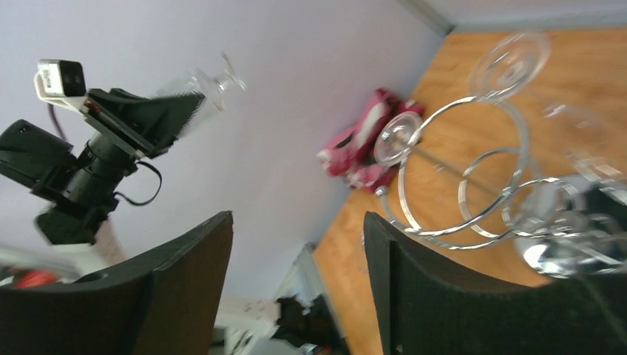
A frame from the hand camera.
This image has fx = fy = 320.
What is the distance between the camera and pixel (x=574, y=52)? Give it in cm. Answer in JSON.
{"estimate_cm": 48.0}
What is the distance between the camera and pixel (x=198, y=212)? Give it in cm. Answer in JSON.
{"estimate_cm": 87.7}
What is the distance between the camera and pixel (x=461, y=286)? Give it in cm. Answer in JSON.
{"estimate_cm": 6.1}
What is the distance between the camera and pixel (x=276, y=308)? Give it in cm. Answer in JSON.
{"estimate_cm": 67.8}
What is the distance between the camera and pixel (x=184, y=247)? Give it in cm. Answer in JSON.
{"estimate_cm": 9.7}
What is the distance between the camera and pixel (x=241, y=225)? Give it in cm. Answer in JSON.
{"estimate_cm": 93.0}
